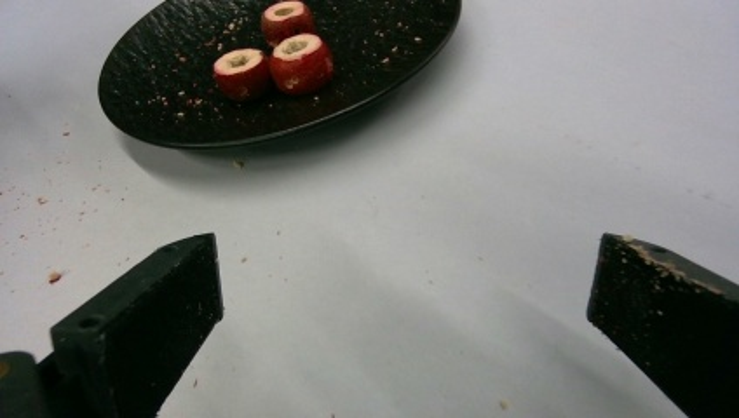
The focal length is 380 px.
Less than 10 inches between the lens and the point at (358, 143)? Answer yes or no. Yes
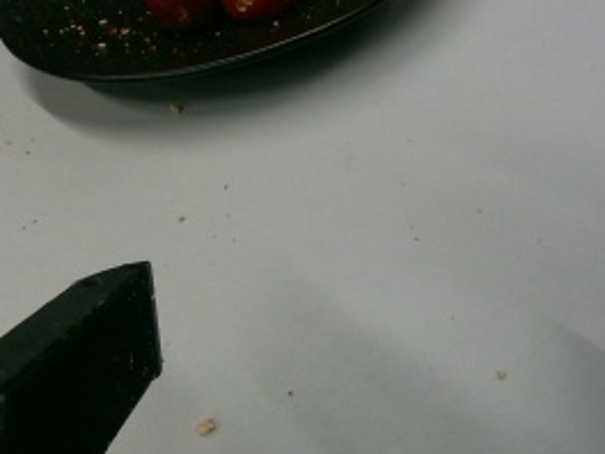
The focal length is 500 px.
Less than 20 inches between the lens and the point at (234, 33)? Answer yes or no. Yes
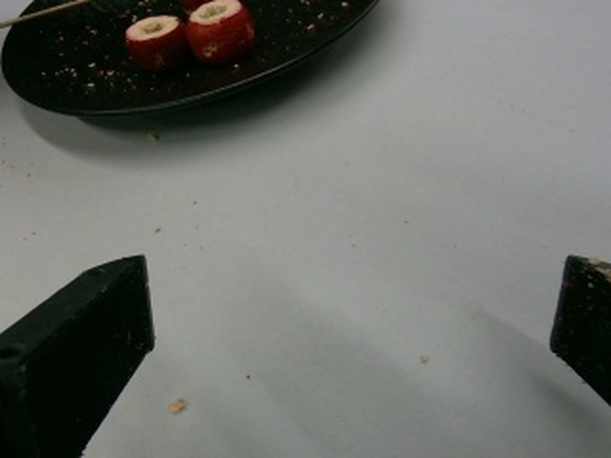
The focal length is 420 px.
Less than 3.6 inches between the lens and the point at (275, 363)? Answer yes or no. No
